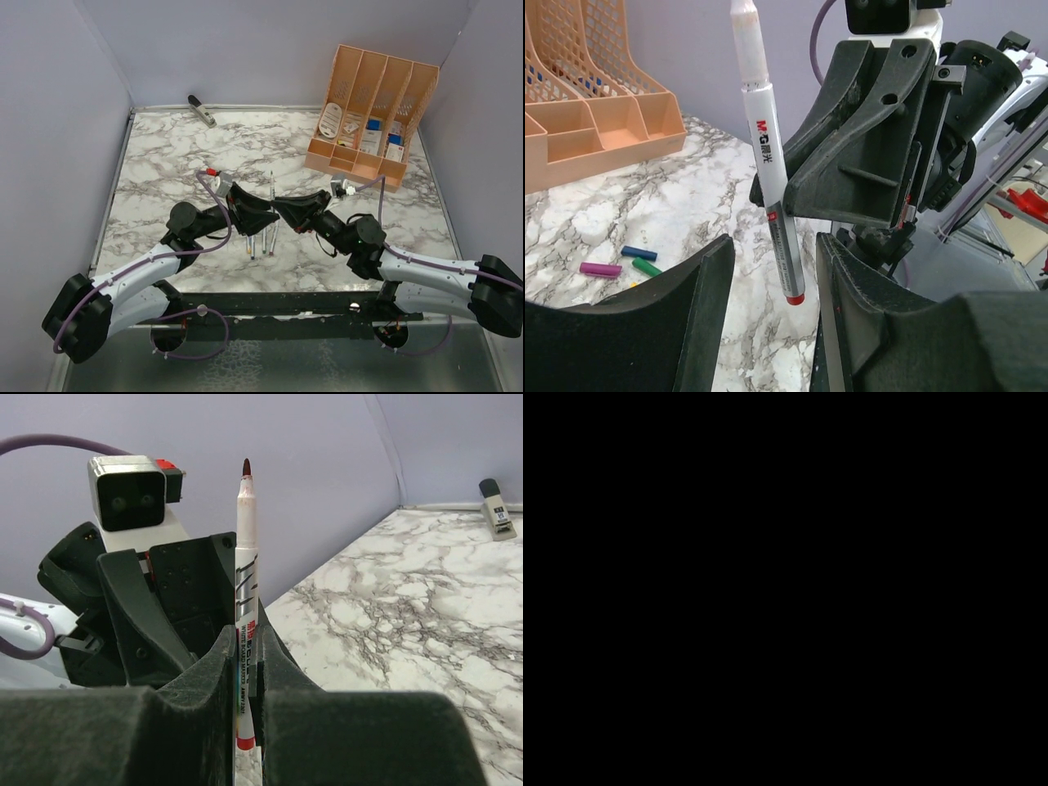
Prompt: Who is nearer to the camera, the spot at (687, 158) or the peach desk organizer at pixel (590, 122)?
Response: the peach desk organizer at pixel (590, 122)

Prompt: is the spot at (913, 190) more distant from the lens than the spot at (764, 204)
Response: yes

Prompt: the depth at the spot at (927, 46)? Roughly is fine.
Response: approx. 163 millimeters

Prompt: what is distance between the spot at (550, 294) and the peach desk organizer at pixel (590, 122)
Roughly is fine.
Response: approx. 249 millimeters

Prompt: What's the camera depth reading for the spot at (550, 294)? Roughly is fine.
Response: approx. 327 millimeters

